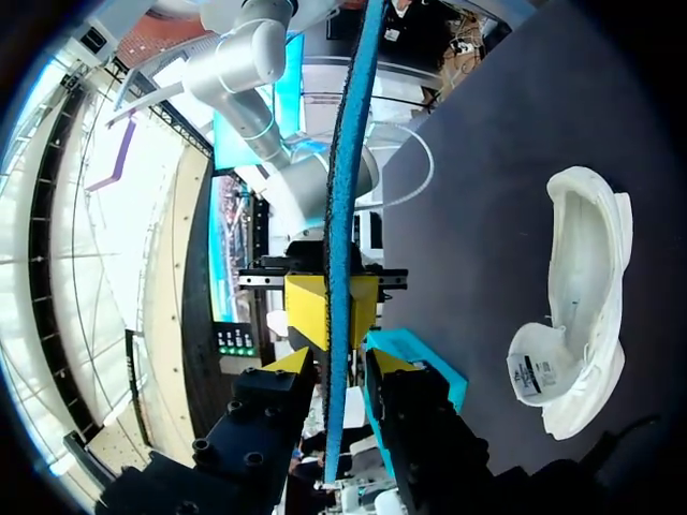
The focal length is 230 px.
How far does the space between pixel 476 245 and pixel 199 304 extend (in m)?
6.64

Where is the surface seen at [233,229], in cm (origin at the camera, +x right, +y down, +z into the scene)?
(-304.4, -94.4, 585.8)

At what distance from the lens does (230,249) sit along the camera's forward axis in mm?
5875

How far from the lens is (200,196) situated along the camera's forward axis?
16.818 ft

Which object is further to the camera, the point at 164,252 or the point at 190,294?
the point at 190,294

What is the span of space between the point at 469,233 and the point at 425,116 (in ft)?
6.02

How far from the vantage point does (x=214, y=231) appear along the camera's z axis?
5.75 metres

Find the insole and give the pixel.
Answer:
[344, 215]

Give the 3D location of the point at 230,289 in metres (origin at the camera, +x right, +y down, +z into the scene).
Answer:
(-3.179, 0.763, 5.928)

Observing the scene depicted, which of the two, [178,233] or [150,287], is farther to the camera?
[178,233]

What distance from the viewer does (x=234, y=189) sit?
577.9 cm

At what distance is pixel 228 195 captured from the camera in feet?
18.84

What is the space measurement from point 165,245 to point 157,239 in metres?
0.30

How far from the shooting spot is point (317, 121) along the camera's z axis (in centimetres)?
340.2

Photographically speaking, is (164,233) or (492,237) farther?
(164,233)

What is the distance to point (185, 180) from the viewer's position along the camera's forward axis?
4599 mm

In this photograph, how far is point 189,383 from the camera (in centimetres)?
438.0

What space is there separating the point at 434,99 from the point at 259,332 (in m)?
6.49
